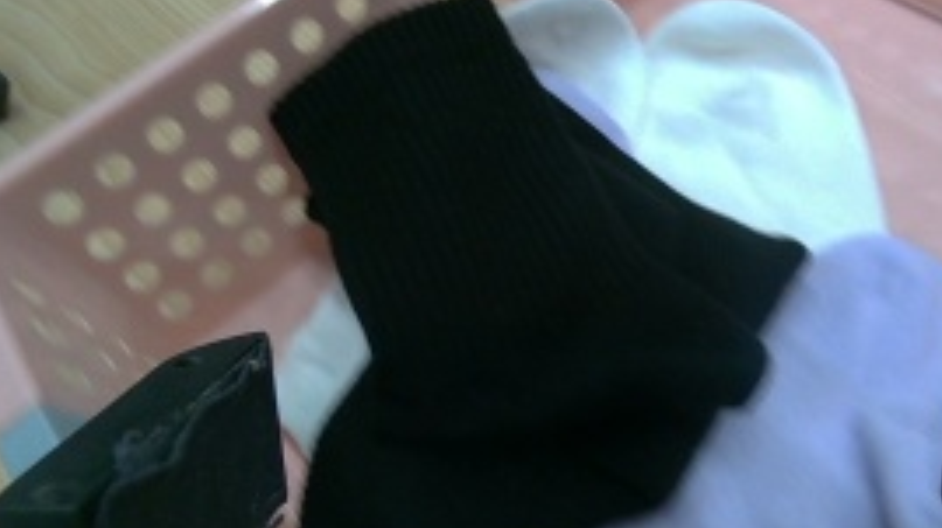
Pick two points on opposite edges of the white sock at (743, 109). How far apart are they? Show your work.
Physical size ~ 8.3 cm
Endpoints: (649, 63), (875, 175)
Apparent size = sqrt((875 - 649)**2 + (175 - 63)**2) = 252 px
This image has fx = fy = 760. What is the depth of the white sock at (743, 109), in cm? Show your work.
Distance = focal length * physical size / apparent size = 760 * 8.3 / 252 = 25.0 cm
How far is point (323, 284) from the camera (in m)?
0.244
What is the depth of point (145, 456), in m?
0.067
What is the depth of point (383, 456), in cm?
18.1
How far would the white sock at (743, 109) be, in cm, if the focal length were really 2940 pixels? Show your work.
Distance = focal length * physical size / apparent size = 2940 * 8.3 / 252 = 96.8 cm
